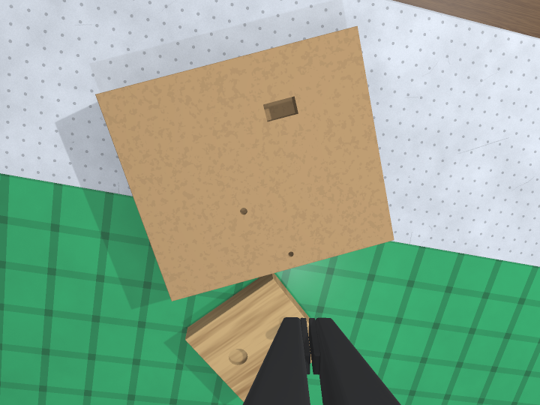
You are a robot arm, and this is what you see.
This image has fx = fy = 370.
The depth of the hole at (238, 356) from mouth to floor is 4 mm.
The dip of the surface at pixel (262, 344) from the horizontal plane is 0 deg.
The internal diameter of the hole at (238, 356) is 19 mm.
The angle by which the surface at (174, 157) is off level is 0 deg.
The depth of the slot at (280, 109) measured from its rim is 16 mm.
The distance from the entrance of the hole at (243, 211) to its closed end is 4 mm.
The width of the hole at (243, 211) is 6 mm.
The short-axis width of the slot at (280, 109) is 14 mm.
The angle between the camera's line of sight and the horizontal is 74 deg.
